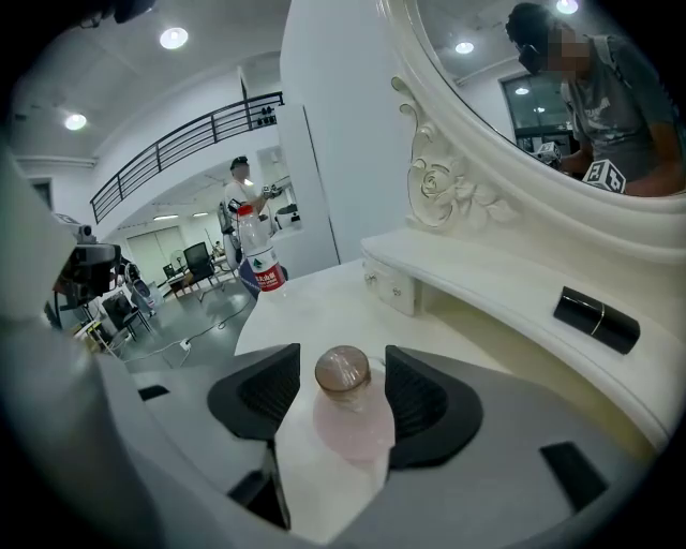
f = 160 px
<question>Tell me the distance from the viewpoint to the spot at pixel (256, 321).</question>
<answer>around 30.9 cm</answer>
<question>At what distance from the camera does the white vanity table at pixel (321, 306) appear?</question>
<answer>around 31.8 cm</answer>
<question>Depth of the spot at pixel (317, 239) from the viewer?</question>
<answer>around 147.9 cm</answer>
